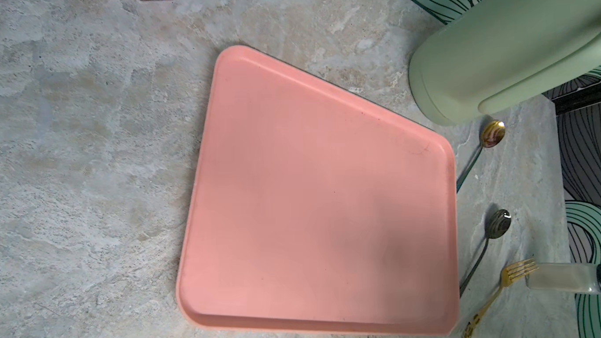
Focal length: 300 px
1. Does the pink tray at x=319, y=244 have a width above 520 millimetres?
no
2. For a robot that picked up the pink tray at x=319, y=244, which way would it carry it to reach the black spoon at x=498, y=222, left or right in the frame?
right
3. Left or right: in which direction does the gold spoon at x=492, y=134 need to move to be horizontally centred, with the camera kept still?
left
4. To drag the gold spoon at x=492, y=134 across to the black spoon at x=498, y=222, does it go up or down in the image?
down
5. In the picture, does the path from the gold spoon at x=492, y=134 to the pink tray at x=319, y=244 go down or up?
down
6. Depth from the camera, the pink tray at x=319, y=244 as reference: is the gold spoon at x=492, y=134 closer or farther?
farther
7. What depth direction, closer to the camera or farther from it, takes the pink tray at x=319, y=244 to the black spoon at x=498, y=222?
farther
